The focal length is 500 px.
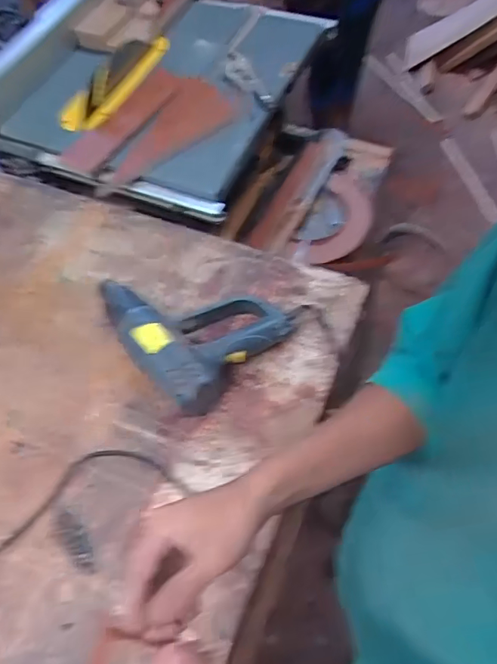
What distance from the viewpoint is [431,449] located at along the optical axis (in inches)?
17.05

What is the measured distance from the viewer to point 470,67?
6.619 feet

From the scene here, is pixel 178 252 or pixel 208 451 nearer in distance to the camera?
pixel 208 451

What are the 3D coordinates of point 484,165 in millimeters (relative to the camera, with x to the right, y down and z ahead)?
(901, -636, 1927)

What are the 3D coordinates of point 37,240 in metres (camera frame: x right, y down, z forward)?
(-0.364, -0.158, 0.870)

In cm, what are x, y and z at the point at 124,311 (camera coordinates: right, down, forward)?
(-17.8, -2.9, 72.2)

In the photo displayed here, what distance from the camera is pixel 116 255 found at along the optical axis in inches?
33.07

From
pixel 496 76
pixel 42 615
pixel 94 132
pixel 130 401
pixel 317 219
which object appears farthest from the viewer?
pixel 496 76

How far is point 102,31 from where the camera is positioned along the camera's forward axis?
1072 millimetres

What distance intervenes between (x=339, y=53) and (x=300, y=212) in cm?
57.4

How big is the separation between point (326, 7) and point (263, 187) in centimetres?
53.9

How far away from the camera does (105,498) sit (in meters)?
0.649

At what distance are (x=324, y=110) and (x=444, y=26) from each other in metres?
1.003

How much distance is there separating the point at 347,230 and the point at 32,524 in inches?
34.63

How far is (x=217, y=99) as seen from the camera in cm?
94.7

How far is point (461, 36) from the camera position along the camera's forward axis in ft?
6.682

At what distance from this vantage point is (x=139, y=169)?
0.908m

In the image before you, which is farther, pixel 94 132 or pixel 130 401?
pixel 94 132

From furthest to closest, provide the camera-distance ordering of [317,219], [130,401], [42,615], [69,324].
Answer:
1. [317,219]
2. [69,324]
3. [130,401]
4. [42,615]

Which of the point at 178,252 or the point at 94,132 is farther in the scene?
the point at 94,132

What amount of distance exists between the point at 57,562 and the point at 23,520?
74 mm

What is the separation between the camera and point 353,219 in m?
1.191

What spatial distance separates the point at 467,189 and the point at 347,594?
5.342ft
